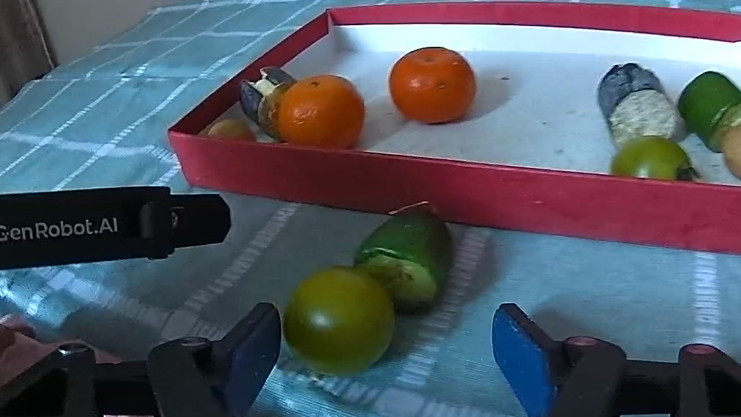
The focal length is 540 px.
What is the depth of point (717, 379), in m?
0.074
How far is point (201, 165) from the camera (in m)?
0.254
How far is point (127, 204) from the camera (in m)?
0.127
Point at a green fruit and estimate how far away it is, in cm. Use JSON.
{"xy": [338, 318], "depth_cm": 14.2}
